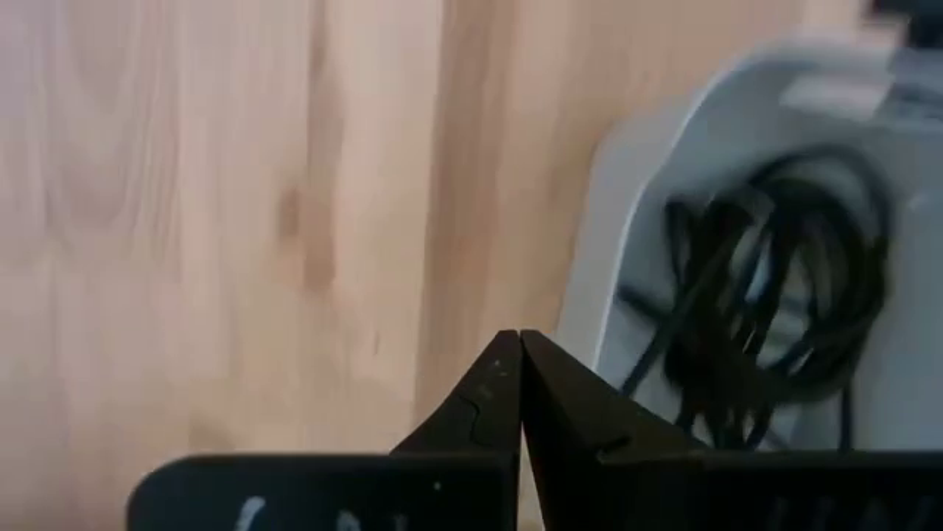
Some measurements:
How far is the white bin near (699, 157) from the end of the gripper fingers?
About 0.131 m from the white bin near (699, 157).

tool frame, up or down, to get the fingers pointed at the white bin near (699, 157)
Move the gripper up.

